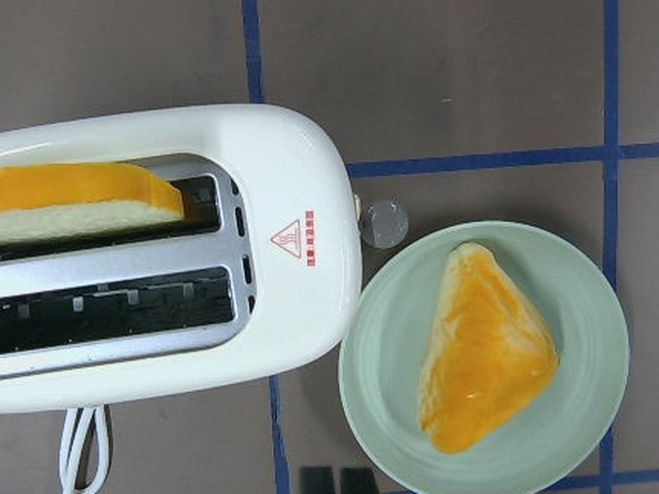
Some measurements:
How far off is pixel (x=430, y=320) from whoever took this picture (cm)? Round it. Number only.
50
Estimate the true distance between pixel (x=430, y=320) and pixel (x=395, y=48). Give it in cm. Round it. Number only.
19
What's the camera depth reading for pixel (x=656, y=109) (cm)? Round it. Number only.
50
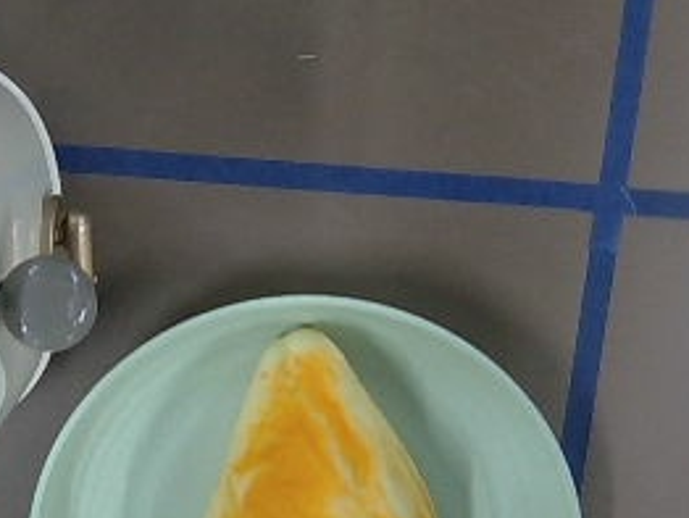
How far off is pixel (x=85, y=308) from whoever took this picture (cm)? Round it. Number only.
30
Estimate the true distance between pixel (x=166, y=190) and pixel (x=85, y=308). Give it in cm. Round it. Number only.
14
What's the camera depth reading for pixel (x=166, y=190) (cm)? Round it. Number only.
44
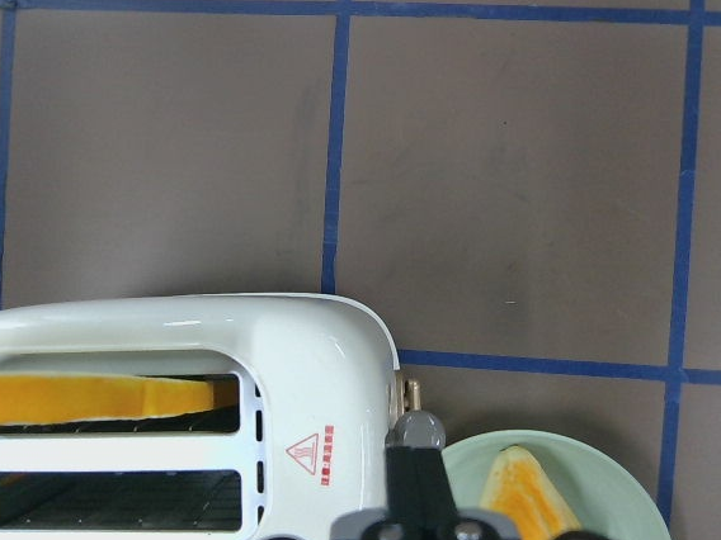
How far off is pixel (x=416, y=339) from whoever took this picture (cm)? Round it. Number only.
41
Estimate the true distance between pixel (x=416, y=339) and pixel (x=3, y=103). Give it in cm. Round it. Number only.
35
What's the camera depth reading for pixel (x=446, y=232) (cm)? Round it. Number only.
41
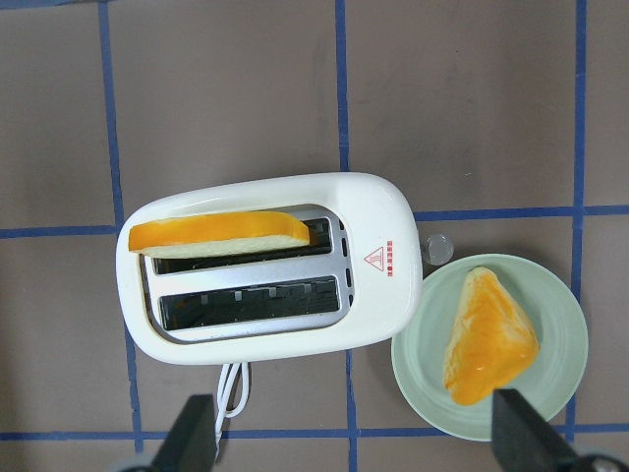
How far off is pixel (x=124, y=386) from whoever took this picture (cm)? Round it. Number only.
52
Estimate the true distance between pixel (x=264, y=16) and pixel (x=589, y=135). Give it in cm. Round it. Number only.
35
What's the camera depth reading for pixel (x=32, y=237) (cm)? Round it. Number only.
50
